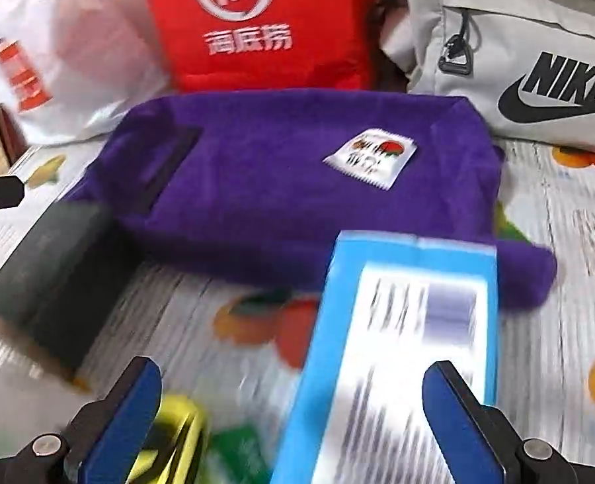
Camera distance of the spot at pixel x=146, y=392 (cm)?
9.5 cm

Which object has the greater depth, the spot at pixel x=476, y=149 or the spot at pixel x=307, y=100?
The spot at pixel x=307, y=100

Along the viewing direction, how far away is the spot at pixel x=238, y=332 (cm)?
25.6 cm

Along the viewing direction, how far away is the spot at pixel x=360, y=42 (cm)?
36.5 cm

does the spot at pixel x=243, y=171 exceed 70 cm in distance from the camera
No

Tell me the distance from the viewpoint to the spot at pixel x=87, y=468. Use cm.
6.2 cm

